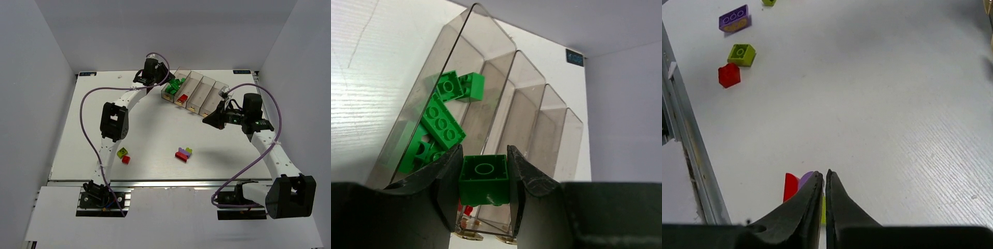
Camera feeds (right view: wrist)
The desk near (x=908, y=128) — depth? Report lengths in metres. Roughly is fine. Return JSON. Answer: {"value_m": 0.36}
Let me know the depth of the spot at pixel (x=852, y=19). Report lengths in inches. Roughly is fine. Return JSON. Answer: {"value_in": 18}
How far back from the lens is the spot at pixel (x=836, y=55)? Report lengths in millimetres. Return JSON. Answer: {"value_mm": 449}
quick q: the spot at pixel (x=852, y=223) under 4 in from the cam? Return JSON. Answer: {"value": true}
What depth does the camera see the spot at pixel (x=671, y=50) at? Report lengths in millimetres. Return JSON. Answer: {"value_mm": 625}
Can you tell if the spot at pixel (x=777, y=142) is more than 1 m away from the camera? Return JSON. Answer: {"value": false}
